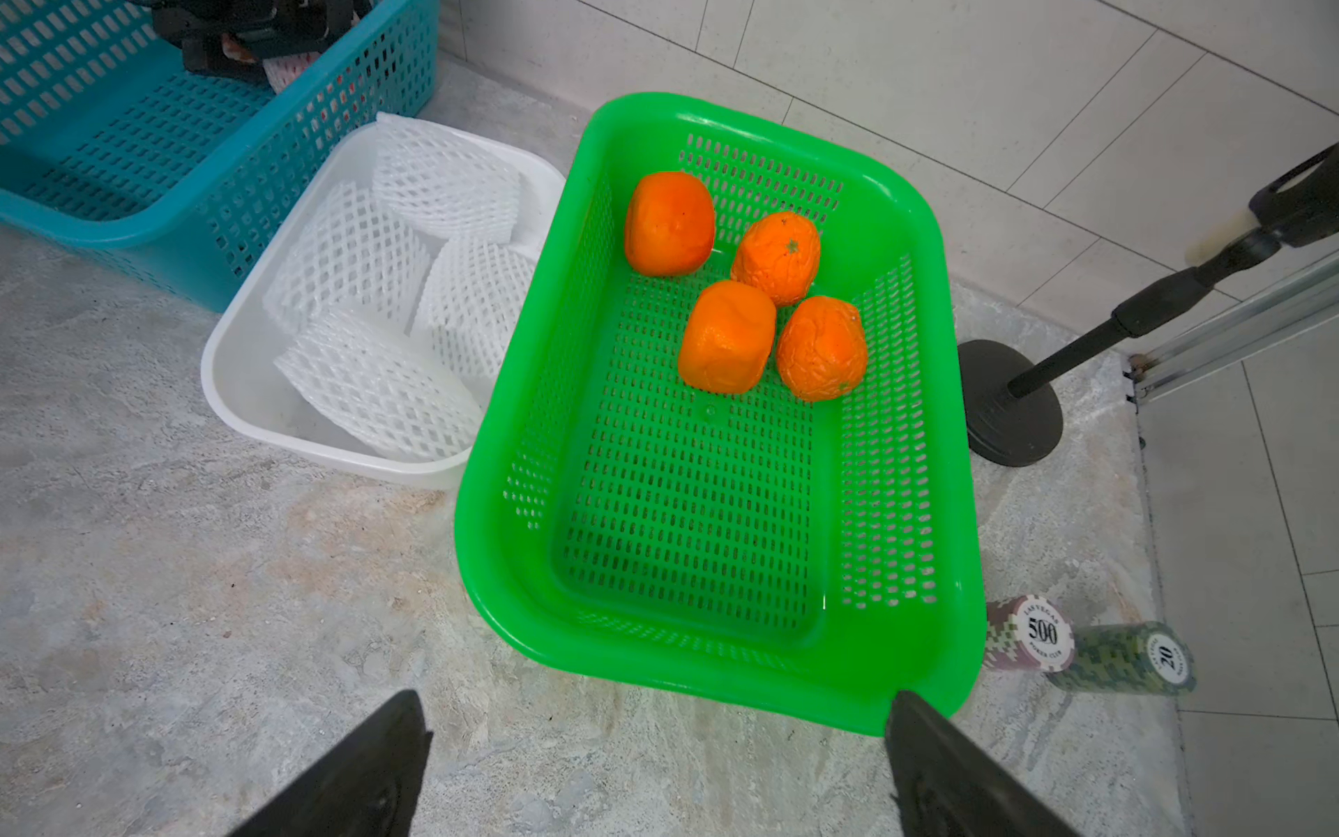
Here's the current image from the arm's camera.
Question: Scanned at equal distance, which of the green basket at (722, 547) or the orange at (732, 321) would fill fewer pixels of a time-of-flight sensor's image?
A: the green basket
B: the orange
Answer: B

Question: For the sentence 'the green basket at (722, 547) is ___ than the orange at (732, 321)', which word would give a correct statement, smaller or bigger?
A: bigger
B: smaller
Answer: A

